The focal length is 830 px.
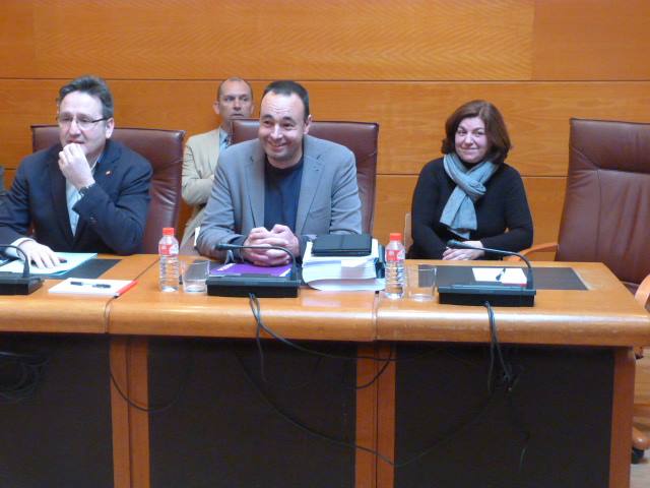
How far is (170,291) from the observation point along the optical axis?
6.77 feet

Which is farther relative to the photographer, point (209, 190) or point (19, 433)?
point (209, 190)

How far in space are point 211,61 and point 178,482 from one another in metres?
2.60

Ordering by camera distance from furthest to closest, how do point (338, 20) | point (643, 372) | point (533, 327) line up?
point (338, 20) > point (643, 372) > point (533, 327)

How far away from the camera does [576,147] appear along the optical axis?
317 cm

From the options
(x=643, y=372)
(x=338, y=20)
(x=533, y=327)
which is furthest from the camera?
(x=338, y=20)

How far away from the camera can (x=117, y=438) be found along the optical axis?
201 cm

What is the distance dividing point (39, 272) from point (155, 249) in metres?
0.74

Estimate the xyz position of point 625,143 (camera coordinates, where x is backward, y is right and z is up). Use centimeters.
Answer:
(-313, 113, 38)

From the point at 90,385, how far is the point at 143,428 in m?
0.16

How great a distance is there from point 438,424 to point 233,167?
1.13 metres

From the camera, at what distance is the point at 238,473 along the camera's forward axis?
2.00 meters

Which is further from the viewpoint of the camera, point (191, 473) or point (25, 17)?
point (25, 17)

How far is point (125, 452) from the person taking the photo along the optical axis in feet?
6.61

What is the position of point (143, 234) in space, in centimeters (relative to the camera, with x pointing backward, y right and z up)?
(-287, -62, 3)

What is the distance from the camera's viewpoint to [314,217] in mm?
2639

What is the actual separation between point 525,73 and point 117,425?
2.80m

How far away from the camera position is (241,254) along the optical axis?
94.0 inches

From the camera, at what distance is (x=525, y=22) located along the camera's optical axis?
3973 millimetres

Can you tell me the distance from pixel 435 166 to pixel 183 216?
1.45m

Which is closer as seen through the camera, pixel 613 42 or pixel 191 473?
pixel 191 473

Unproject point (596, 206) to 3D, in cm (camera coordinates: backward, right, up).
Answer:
(-318, 104, 14)

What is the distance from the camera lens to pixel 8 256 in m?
2.39
